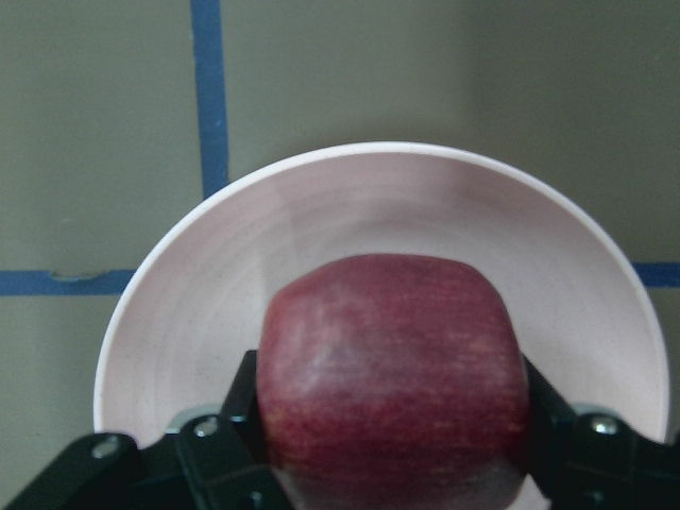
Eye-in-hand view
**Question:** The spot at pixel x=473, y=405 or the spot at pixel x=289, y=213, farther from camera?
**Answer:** the spot at pixel x=289, y=213

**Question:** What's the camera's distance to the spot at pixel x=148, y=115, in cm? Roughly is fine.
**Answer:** 17 cm

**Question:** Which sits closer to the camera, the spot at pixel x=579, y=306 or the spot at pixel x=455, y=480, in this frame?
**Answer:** the spot at pixel x=455, y=480

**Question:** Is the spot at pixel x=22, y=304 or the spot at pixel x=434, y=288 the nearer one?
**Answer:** the spot at pixel x=434, y=288

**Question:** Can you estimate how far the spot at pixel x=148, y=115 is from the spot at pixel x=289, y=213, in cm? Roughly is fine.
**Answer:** 6 cm

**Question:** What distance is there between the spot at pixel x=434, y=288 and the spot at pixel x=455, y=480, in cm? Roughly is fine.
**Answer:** 4 cm

